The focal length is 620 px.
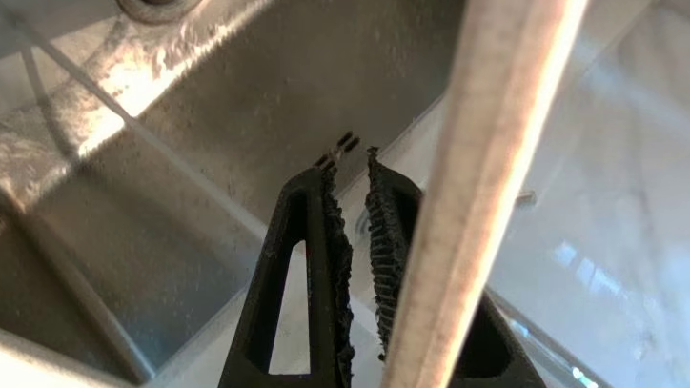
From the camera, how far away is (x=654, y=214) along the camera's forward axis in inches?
24.48

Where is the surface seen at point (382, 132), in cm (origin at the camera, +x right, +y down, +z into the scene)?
(3.2, -5.4, 55.7)

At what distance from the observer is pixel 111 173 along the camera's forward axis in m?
0.54

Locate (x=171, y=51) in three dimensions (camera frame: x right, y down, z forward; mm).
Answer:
(-159, -129, 548)

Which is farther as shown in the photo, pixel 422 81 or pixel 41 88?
pixel 422 81

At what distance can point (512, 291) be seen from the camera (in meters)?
0.58

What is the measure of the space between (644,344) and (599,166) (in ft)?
0.59

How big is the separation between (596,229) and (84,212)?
1.580 ft

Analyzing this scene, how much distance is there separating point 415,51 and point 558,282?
0.842 ft

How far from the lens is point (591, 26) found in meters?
0.71

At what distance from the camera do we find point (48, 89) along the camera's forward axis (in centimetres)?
46.8

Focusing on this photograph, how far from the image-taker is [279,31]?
596 millimetres

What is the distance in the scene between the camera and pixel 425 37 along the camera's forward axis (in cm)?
59.7

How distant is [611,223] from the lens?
61.8 cm

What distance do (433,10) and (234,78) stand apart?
0.20 m

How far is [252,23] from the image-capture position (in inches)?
23.52

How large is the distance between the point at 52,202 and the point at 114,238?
6.8cm

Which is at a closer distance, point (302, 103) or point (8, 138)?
point (8, 138)

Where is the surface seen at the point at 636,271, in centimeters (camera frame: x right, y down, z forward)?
(27.2, 7.3, 59.7)

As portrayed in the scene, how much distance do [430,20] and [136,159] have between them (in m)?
0.31

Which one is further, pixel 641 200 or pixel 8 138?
pixel 641 200
